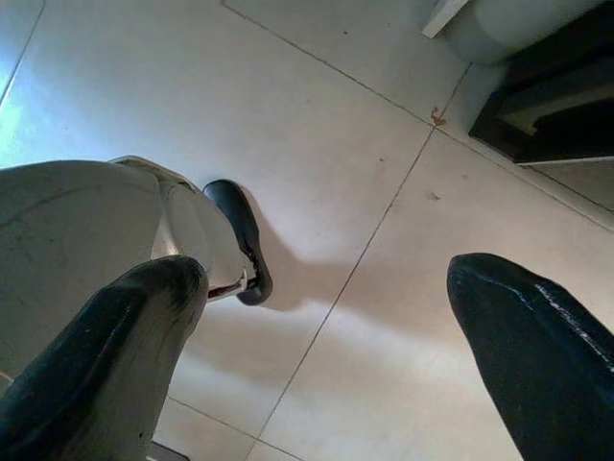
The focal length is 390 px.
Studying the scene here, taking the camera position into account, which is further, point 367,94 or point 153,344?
point 367,94

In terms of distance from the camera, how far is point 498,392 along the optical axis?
8.3 centimetres

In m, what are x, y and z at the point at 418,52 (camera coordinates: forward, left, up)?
(0.559, -0.166, 0.259)

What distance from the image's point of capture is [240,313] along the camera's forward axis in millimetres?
620

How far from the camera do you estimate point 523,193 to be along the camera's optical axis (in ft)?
1.940

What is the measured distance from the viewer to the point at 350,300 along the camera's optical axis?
2.021ft

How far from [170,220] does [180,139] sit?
398 millimetres

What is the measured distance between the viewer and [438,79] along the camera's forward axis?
0.565 metres

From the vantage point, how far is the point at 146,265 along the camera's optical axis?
0.088 meters

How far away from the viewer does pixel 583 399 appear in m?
0.061

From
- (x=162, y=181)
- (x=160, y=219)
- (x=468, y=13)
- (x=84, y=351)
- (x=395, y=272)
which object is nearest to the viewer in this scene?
(x=84, y=351)

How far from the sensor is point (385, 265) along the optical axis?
0.607 meters

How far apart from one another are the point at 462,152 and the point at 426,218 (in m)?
0.113

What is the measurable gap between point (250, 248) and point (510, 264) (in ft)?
1.693

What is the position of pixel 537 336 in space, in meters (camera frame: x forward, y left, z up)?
(0.068, -0.041, -0.019)

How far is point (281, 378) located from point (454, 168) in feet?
1.417

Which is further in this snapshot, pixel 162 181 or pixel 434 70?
pixel 434 70

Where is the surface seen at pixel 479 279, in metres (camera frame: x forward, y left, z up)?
(0.085, -0.039, -0.011)

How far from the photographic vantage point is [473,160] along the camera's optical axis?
584mm

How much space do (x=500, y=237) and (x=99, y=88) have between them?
0.644 meters

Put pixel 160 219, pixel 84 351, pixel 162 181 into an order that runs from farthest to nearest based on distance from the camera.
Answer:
1. pixel 162 181
2. pixel 160 219
3. pixel 84 351

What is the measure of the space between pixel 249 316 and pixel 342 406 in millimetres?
219

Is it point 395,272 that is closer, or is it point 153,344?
point 153,344
